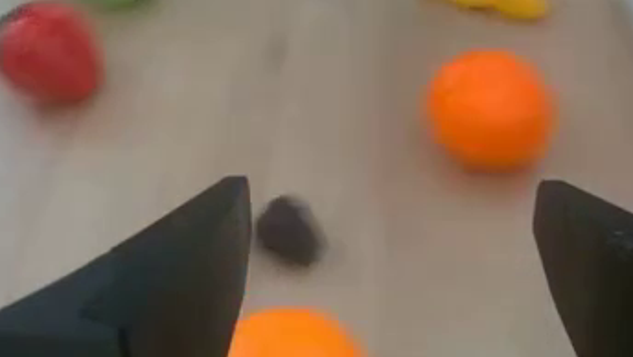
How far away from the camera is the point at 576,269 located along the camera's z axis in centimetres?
9.3

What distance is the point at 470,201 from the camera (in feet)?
0.807

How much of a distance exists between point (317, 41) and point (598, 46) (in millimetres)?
140

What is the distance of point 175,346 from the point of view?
0.254 ft

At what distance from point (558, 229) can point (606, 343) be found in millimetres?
19

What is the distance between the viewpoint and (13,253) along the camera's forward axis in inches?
9.66

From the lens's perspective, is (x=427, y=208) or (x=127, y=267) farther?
(x=427, y=208)

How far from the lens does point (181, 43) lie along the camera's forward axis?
30.2cm

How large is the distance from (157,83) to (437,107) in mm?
136

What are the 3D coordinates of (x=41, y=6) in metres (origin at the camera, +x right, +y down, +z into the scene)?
(-0.123, -0.077, 0.264)

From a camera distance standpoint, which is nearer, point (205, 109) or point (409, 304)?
point (409, 304)

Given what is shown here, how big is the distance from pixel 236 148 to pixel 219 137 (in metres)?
0.010

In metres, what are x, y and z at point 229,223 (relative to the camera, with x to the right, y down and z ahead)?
(-0.014, 0.007, 0.097)

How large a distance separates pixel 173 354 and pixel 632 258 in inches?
2.36

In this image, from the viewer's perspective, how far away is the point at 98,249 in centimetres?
24.4

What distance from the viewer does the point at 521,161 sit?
0.239m

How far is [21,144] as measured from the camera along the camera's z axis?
27.4 cm

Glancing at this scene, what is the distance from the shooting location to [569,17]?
297 mm

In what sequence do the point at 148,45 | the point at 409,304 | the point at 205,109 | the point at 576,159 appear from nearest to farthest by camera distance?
the point at 409,304 → the point at 576,159 → the point at 205,109 → the point at 148,45

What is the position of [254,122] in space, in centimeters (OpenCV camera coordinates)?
(-2.8, -2.6, 27.3)

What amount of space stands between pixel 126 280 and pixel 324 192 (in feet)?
0.603

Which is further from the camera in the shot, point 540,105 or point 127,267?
point 540,105

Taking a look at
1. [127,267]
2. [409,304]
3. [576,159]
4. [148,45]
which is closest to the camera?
[127,267]
